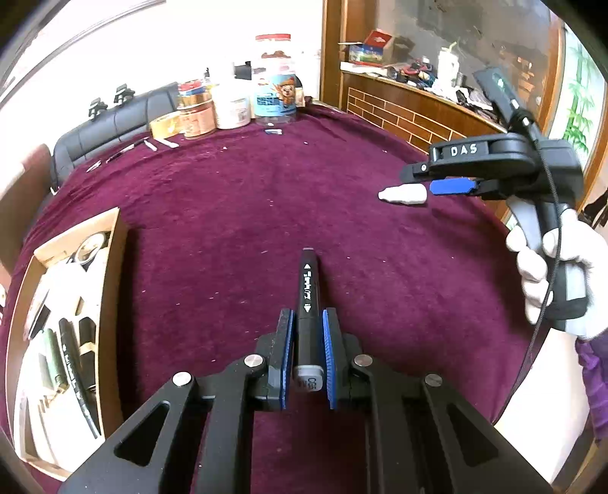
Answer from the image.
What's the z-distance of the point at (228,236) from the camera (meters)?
0.236 meters
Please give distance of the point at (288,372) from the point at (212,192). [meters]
0.277 meters
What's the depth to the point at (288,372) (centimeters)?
7.6 centimeters
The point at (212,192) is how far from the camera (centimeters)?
29.0 centimeters
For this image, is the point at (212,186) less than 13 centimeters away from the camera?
No
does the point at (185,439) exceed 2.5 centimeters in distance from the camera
Yes
